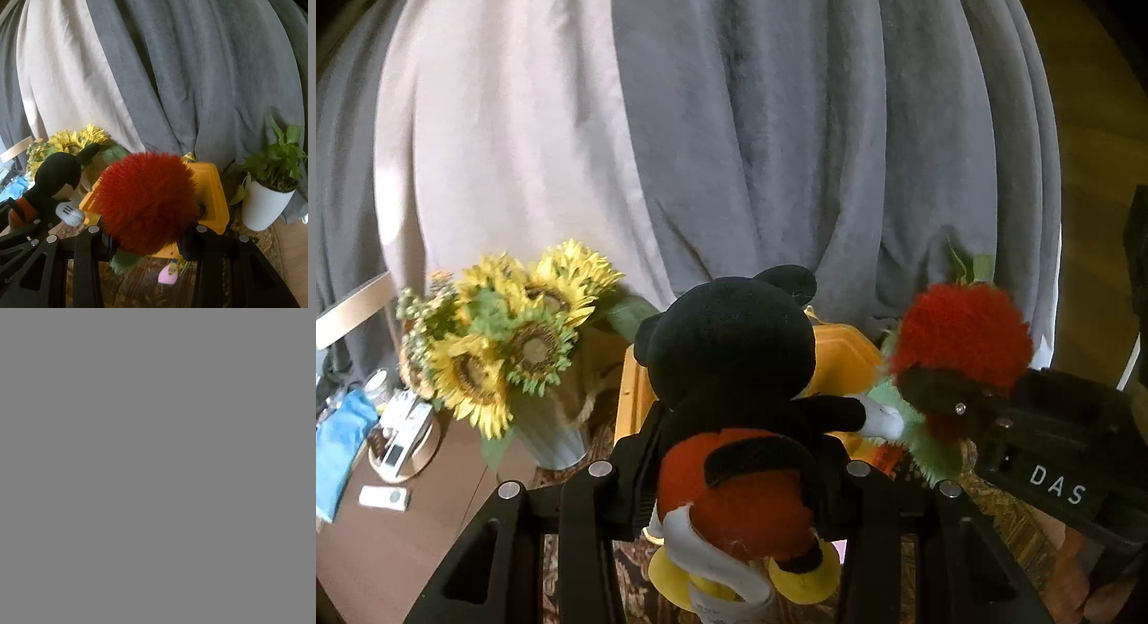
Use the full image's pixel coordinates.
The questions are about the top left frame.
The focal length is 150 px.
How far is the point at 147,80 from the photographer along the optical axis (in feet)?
1.089

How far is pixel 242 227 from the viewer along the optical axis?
0.304m

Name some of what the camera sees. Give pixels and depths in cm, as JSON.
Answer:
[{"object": "red fuzzy plush", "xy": [147, 201], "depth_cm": 7.4}]

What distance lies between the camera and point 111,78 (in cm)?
43.9

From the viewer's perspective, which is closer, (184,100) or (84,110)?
(184,100)

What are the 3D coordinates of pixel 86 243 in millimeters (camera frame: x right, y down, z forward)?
(-35, 46, 59)

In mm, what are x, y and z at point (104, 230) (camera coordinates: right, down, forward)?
(-29, 45, 74)

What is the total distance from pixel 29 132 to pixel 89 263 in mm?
854

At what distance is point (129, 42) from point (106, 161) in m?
0.335

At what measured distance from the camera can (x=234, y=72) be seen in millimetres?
314

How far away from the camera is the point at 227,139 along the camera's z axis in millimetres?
349

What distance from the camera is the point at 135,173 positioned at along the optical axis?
3.34 inches

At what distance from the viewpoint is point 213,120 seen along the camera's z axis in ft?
1.058

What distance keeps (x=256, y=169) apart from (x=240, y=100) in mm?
219

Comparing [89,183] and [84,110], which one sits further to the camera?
[84,110]

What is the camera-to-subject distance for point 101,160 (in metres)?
0.429

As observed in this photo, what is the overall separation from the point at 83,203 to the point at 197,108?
0.371m

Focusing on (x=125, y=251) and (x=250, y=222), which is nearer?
(x=125, y=251)
